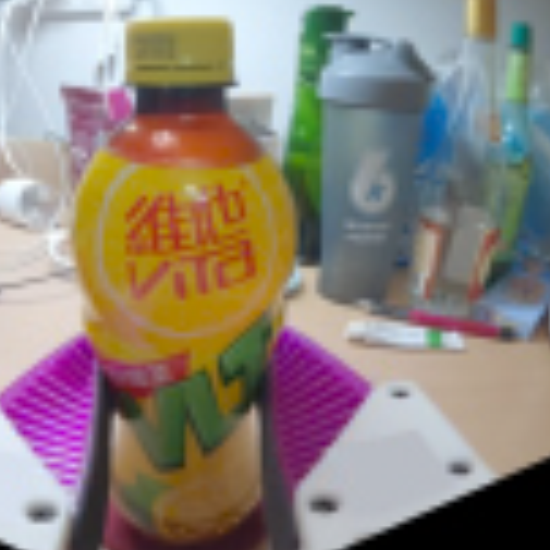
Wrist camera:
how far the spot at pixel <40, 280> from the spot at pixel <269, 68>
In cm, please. About 42.7 centimetres.
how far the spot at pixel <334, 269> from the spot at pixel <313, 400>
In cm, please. About 30.8 centimetres.
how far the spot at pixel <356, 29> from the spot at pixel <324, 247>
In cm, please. About 35.6 centimetres.
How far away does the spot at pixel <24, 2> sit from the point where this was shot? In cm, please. About 53.3 centimetres.
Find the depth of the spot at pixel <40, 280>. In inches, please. About 15.6 inches.
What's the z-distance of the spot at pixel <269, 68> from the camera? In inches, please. About 24.4 inches.
